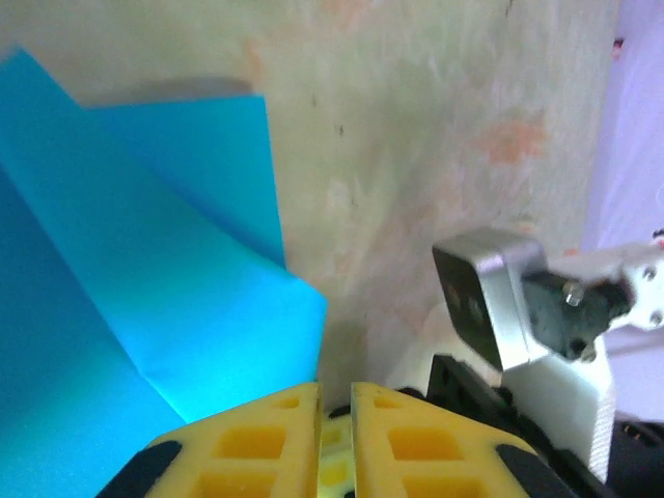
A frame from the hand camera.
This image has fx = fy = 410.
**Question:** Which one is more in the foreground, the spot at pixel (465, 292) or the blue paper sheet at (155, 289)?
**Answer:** blue paper sheet at (155, 289)

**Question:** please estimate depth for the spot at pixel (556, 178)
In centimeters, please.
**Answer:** 40.1

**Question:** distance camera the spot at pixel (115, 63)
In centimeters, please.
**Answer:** 8.9

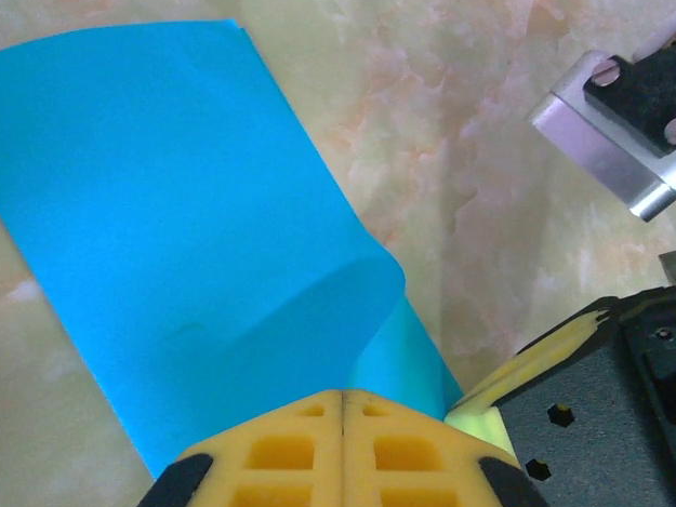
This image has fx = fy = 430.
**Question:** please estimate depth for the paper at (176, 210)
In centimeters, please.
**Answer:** 13.2

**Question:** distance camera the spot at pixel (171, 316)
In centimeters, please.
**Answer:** 12.3

